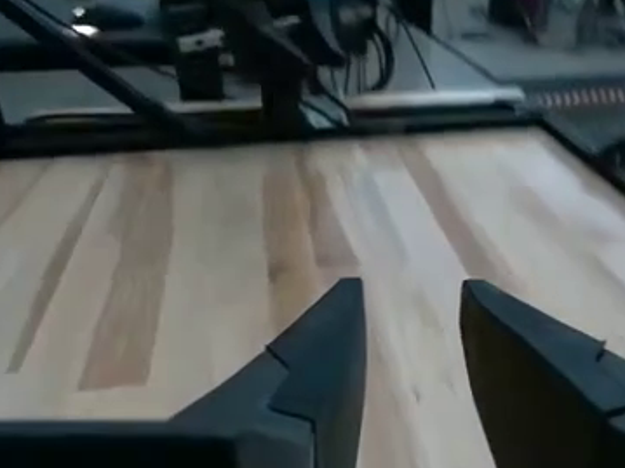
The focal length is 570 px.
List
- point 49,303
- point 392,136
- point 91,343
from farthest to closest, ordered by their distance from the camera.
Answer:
point 392,136
point 49,303
point 91,343

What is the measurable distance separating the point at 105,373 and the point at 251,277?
0.142m

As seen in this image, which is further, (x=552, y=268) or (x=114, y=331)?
(x=552, y=268)

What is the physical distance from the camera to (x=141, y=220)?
604 millimetres

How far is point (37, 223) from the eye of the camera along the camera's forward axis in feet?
1.978

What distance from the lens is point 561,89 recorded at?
3778mm

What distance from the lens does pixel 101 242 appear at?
0.566 metres

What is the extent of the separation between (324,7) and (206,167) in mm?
311

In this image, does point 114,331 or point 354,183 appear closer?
point 114,331

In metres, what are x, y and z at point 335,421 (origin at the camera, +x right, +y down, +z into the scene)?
(0.003, 0.023, 0.071)

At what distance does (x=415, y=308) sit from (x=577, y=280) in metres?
0.153

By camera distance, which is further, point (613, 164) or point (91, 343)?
point (613, 164)

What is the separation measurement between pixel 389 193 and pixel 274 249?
165mm

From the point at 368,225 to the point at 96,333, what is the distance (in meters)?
0.268

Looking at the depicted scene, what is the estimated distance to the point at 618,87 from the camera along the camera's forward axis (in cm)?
377.0

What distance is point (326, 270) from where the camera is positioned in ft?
1.695

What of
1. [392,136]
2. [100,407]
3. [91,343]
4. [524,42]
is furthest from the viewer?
[524,42]

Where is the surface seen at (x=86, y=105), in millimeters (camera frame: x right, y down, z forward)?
(-319, -184, 831)

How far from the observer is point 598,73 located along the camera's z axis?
159.01 inches

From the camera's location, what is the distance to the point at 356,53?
0.518m

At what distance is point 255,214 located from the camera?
1.984 feet

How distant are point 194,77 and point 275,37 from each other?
0.261 feet

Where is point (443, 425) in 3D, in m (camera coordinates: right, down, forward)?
(0.085, 0.123, 0.366)
